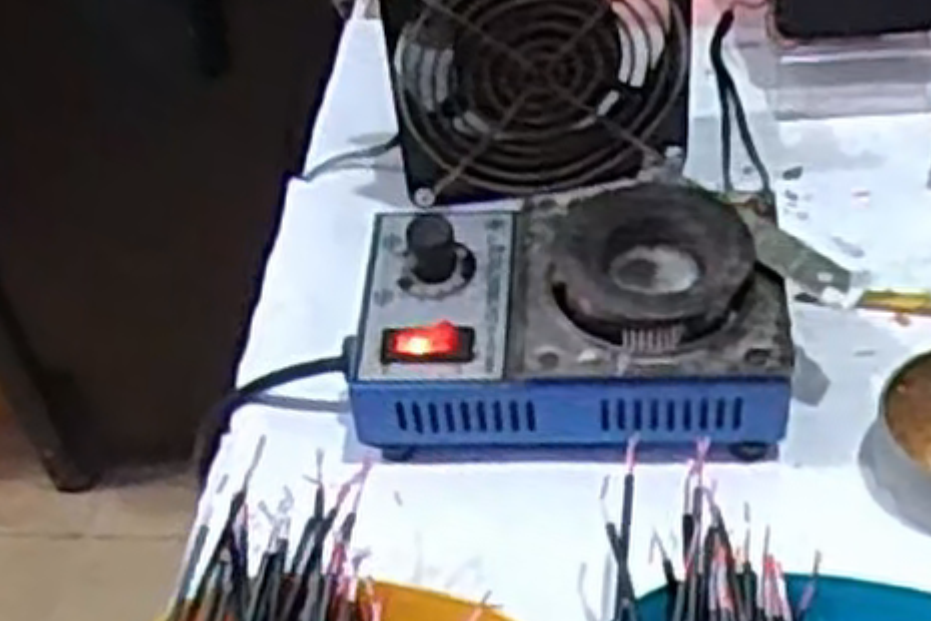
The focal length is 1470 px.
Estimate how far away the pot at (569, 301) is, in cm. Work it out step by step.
Opposite edges: (347, 352), (794, 355)
Physical size ≈ 16.0 cm
Apparent size = √((794 - 347)² + (355 - 352)²) = 447 px
Distance = focal length × physical size / apparent size = 1470 × 16.0 / 447 = 52.6 cm
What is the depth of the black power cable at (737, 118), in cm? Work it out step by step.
Opposite edges: (727, 9), (767, 206)
Physical size ≈ 8.8 cm
Apparent size = √((767 - 727)² + (206 - 9)²) = 201 px
Distance = focal length × physical size / apparent size = 1470 × 8.8 / 201 = 64.4 cm
